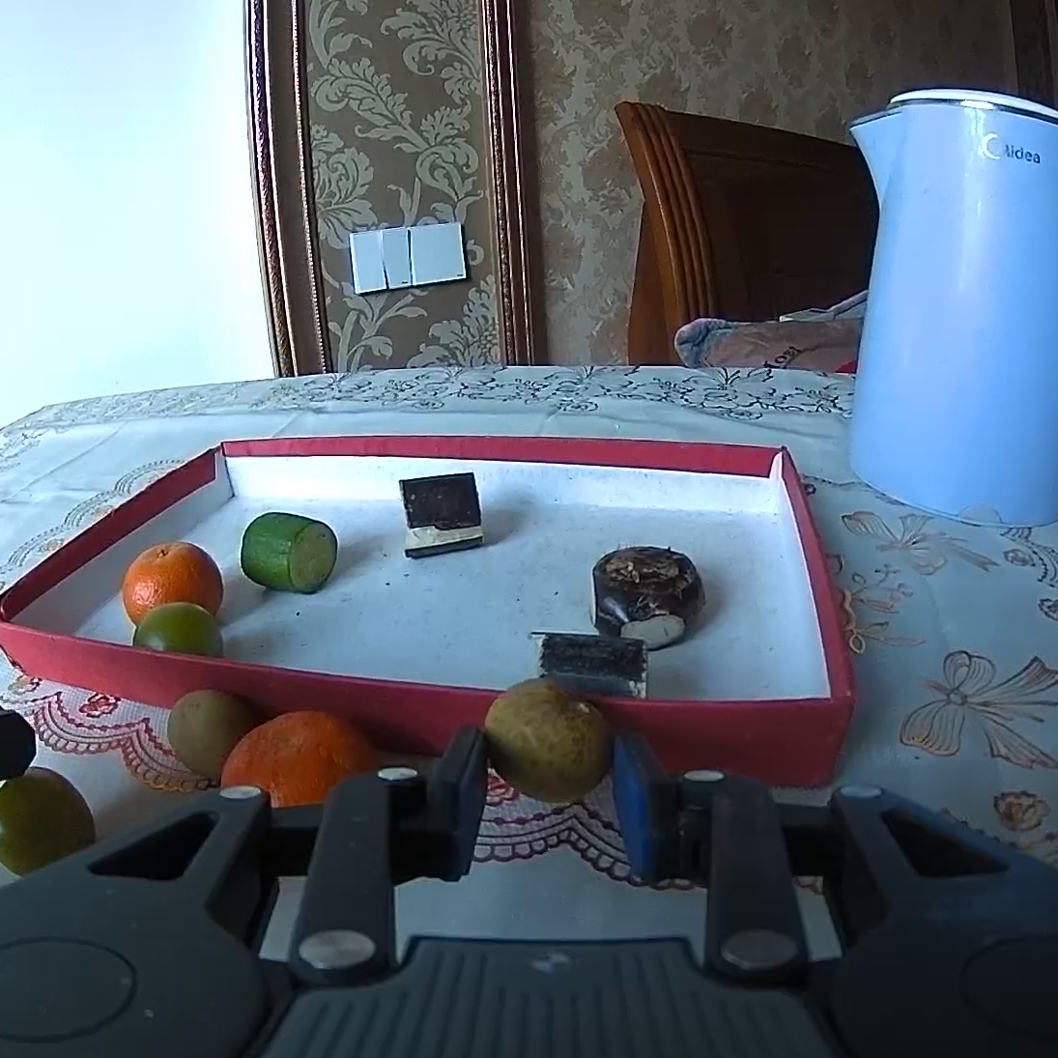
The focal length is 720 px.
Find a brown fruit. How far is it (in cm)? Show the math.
Position in the image: (548, 739)
Edges: (519, 793), (573, 694)
Apparent size = √((573 - 519)² + (793 - 694)²) = 113 px
Real size ≈ 2.3 cm
Depth = focal length · real size / apparent size = 720 · 2.3 / 113 = 14.7 cm
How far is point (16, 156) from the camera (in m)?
0.666
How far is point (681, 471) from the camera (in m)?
0.347
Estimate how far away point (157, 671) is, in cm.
21.5
